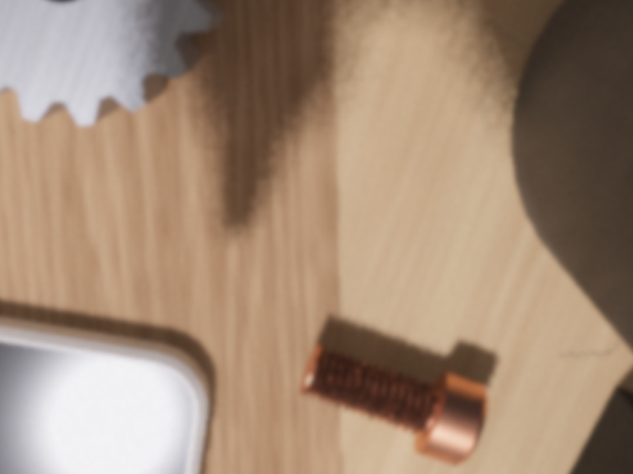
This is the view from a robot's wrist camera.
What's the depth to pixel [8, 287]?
Approx. 19.5 cm.
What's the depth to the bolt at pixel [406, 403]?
Approx. 18.7 cm.
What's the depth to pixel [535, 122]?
Approx. 16.7 cm.
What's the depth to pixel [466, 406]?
Approx. 18.5 cm.
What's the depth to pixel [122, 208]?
Approx. 19.2 cm.
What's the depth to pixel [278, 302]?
Approx. 19.5 cm.
